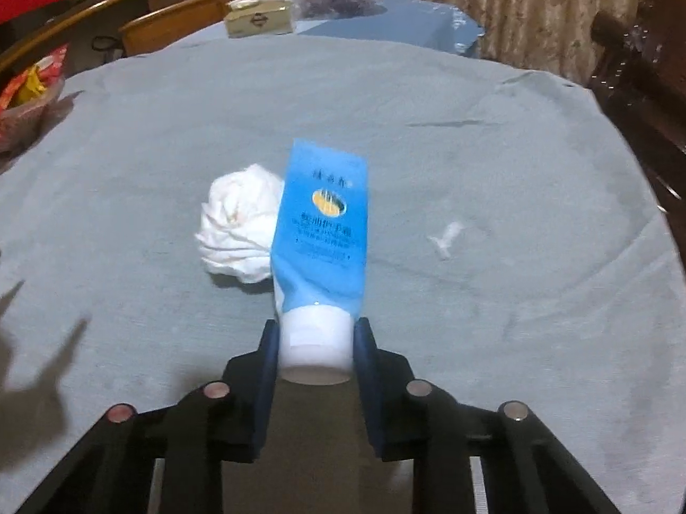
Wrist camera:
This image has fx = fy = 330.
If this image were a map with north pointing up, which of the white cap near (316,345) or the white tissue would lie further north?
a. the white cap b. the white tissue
b

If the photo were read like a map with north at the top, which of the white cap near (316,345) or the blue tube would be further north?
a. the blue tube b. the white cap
a

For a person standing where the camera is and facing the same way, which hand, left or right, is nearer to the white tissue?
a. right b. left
b

